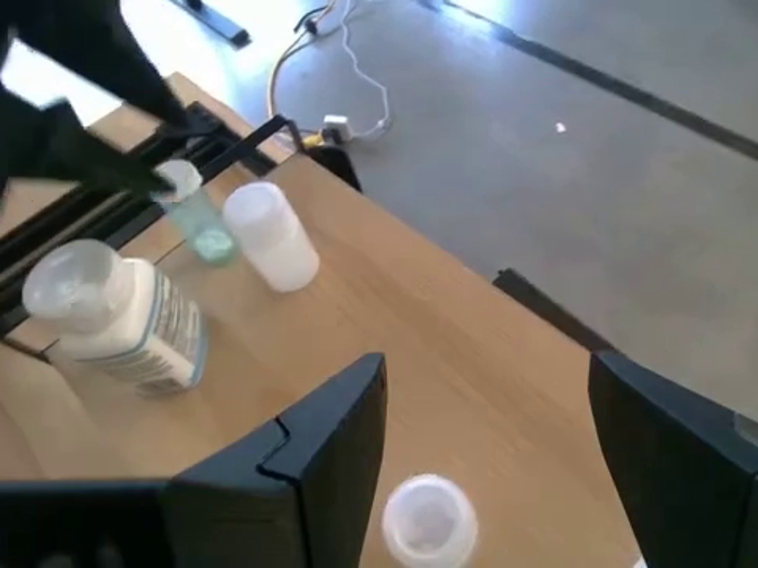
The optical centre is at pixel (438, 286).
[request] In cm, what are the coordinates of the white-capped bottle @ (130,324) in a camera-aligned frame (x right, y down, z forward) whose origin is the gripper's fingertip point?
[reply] (-15.2, -0.1, 11.7)
